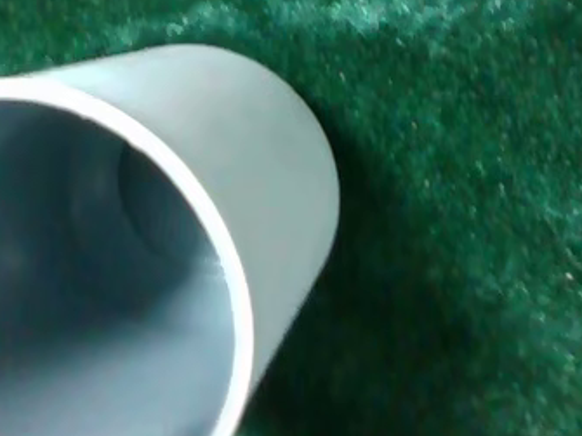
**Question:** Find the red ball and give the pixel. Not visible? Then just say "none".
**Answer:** none

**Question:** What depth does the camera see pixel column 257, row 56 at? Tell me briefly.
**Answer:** Depth: 9.7 inches.

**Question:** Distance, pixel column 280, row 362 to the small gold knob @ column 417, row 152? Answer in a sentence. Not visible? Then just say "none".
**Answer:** none

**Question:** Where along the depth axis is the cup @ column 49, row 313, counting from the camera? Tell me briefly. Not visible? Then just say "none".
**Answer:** Somewhere near 9.0 inches.

